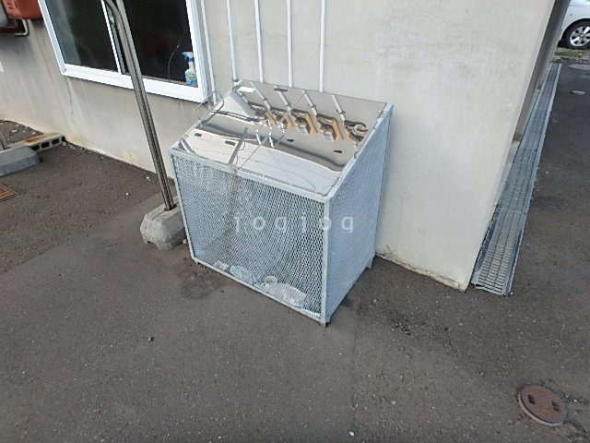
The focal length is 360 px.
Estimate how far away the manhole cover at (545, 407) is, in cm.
152.0
